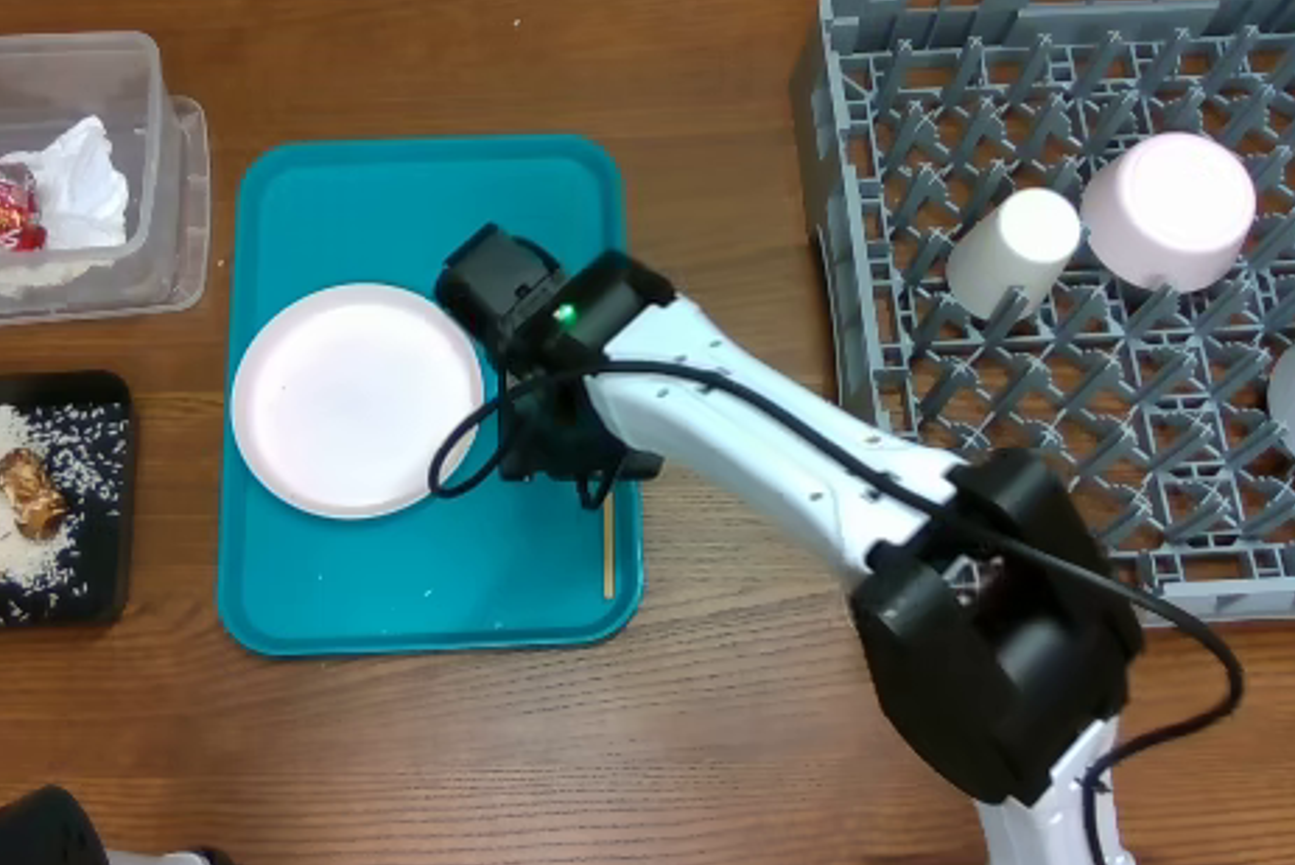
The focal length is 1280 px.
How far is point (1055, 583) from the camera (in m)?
0.490
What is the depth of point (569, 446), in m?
0.748
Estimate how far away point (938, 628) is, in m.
0.468
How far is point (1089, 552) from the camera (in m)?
0.495
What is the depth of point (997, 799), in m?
0.507
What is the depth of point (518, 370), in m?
0.625
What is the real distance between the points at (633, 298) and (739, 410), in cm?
9.3
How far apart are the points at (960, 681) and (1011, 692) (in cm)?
2.7
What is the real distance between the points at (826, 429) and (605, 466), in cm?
27.1
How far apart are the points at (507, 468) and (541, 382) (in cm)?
17.3
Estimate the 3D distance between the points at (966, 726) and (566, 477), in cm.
35.6
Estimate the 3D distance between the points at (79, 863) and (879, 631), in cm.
30.4
